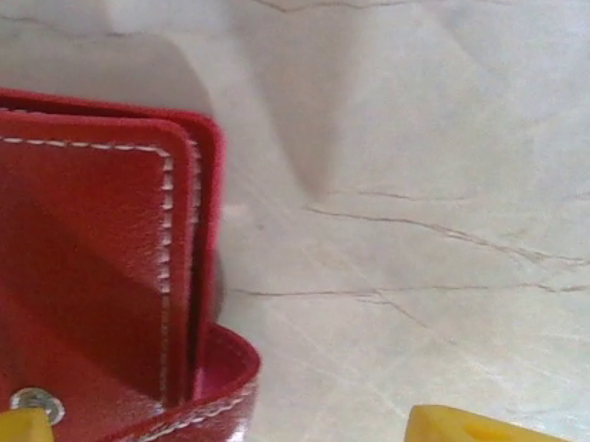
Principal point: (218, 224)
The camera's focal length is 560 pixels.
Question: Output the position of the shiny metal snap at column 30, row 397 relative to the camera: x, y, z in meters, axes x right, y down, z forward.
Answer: (-0.033, 0.031, 0.099)

